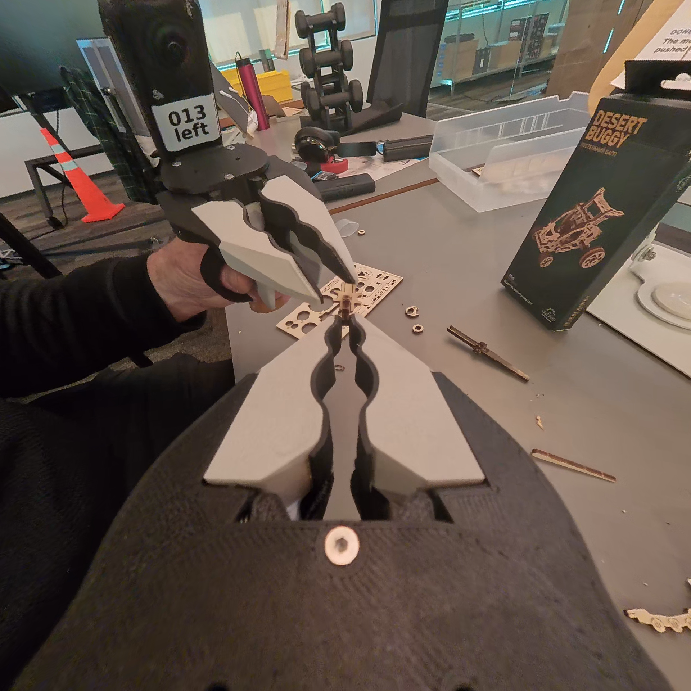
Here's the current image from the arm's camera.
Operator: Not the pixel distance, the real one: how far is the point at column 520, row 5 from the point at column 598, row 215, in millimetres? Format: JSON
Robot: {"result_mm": 6063}
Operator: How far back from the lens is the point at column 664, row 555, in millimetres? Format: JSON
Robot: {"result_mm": 182}
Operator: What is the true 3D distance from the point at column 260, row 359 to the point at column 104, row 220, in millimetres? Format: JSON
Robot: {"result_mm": 3570}
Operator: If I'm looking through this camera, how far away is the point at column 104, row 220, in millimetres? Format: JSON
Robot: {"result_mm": 2827}
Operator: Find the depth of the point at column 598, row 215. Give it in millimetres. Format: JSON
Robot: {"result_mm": 250}
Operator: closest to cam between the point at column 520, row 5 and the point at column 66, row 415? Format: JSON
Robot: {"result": "point at column 66, row 415"}
